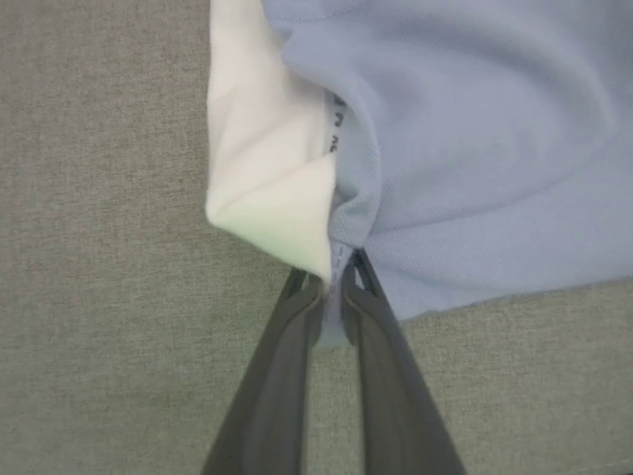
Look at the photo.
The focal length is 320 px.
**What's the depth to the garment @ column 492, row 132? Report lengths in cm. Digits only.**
11.7

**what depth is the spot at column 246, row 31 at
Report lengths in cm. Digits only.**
12.5

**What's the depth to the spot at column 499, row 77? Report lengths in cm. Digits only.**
12.0

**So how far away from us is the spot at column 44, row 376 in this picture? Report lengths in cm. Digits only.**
13.0

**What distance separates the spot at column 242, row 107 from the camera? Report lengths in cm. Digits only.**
12.0

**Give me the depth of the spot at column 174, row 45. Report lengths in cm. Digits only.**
13.2

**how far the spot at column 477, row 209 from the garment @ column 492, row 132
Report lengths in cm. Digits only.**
2.9

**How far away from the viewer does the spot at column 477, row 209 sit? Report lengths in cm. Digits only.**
12.1

